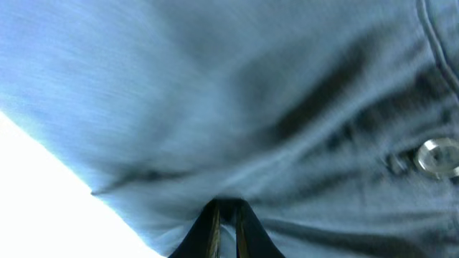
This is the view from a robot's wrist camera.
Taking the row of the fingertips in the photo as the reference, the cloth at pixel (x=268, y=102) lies above it.
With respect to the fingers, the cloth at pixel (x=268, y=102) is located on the right.
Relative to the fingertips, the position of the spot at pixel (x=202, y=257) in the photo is lower.
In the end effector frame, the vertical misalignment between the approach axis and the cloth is 4 centimeters up.
